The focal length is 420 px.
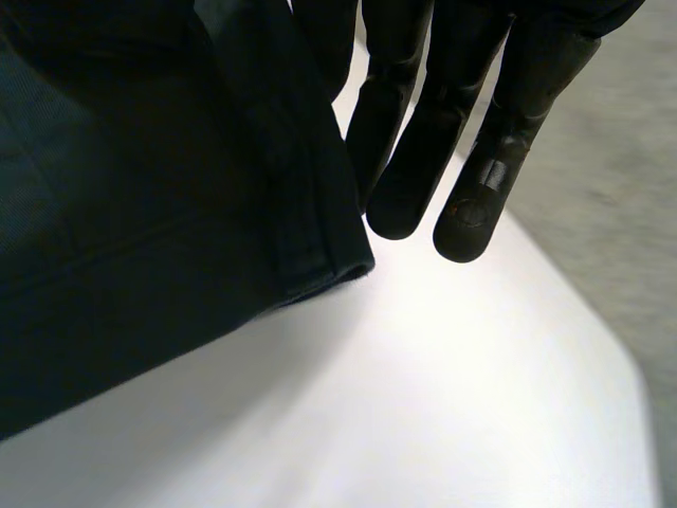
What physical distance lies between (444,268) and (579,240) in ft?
1.068

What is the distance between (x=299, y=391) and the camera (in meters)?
0.224

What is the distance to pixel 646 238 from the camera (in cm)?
55.7

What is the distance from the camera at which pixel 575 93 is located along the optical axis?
542mm

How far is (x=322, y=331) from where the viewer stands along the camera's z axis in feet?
0.839

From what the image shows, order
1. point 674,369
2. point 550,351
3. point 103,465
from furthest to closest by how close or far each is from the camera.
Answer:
point 674,369, point 550,351, point 103,465

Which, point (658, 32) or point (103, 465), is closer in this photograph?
point (103, 465)

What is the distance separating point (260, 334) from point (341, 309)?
0.222 ft

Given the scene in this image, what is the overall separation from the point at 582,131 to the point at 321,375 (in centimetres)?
51.7

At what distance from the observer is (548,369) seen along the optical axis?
16.64 inches

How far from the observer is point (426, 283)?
1.180 ft

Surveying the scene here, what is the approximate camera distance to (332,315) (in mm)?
269

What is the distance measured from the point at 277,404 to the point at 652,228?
0.574 m

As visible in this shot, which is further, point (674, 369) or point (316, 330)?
point (674, 369)

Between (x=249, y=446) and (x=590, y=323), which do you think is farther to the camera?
(x=590, y=323)

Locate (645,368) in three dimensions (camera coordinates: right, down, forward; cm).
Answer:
(46.2, 17.6, 61.3)

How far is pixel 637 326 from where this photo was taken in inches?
23.65

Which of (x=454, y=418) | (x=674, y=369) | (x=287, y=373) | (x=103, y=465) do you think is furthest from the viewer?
(x=674, y=369)

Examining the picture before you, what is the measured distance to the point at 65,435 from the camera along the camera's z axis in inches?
5.99

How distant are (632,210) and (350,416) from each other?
0.525 metres

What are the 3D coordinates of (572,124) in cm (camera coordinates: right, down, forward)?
(32.0, -17.0, 55.6)

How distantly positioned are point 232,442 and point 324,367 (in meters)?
0.070

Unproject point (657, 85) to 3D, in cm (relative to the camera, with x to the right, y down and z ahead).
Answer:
(38.9, -19.9, 49.8)
